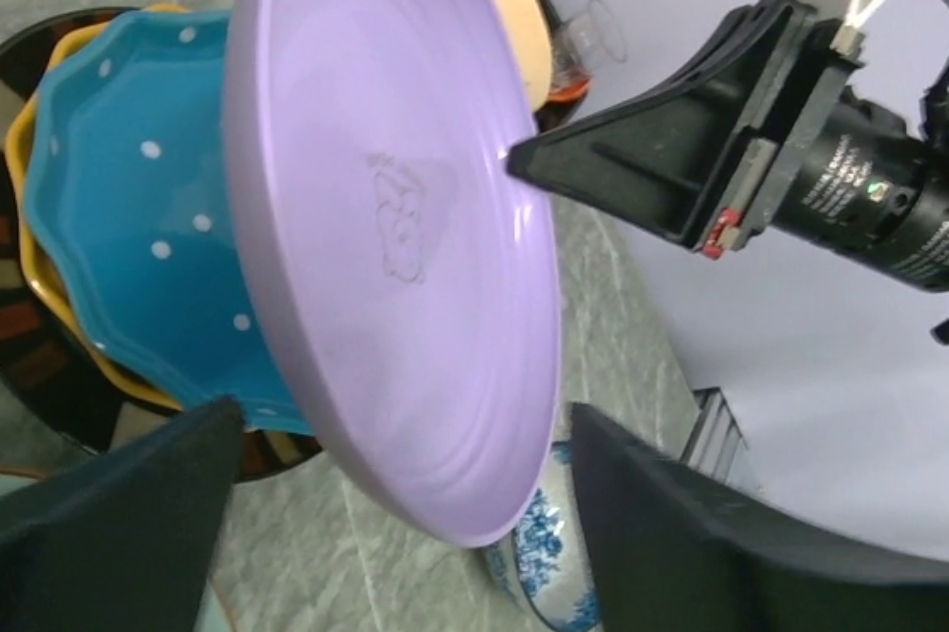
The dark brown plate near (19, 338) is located 17.6cm from the end effector's fingertips.
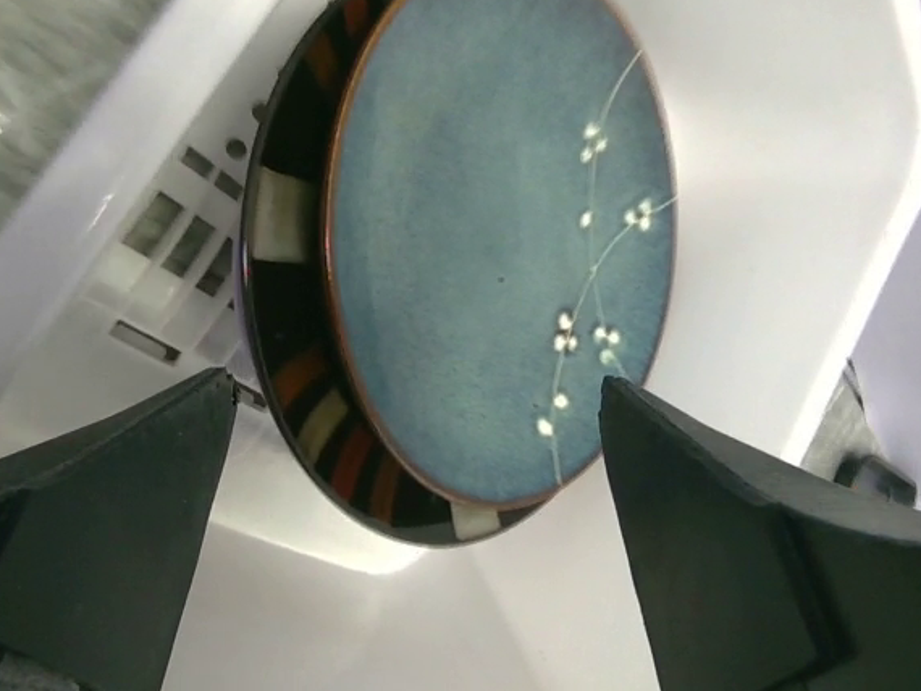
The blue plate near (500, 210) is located 12.2cm from the end effector's fingertips.
